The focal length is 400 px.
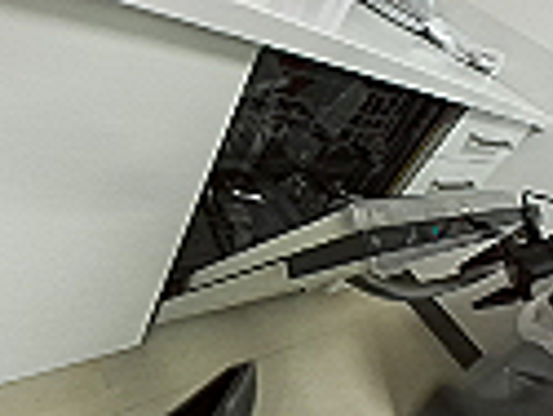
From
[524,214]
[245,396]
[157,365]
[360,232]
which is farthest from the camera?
[157,365]

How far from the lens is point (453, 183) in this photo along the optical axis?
1177 millimetres

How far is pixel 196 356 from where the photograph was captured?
112.8 centimetres

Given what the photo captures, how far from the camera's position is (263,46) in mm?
543

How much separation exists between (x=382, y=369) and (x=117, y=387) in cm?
84.1

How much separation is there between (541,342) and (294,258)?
23.21 inches

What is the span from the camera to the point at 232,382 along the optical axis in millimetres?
109

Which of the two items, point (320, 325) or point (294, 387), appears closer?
point (294, 387)

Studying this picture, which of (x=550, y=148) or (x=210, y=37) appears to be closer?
(x=210, y=37)

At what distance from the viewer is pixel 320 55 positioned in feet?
1.816

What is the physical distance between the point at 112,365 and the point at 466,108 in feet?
3.447

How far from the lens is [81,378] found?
0.950 meters

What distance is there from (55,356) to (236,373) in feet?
2.884

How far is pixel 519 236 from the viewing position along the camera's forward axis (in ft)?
2.190

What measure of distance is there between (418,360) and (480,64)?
1.053 metres

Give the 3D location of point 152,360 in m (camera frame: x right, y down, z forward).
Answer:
(-0.317, 0.395, 1.072)

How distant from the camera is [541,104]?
123.1cm

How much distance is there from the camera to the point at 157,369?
1.056m

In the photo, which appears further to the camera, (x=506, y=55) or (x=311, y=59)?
(x=506, y=55)

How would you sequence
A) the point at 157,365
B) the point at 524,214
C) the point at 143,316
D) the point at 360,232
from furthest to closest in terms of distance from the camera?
the point at 157,365
the point at 143,316
the point at 524,214
the point at 360,232

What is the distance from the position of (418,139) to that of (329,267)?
0.605 m

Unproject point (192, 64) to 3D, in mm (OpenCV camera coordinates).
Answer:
(-103, -178, 509)

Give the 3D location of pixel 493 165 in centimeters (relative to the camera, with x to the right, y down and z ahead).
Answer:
(71.8, -14.0, 127.0)
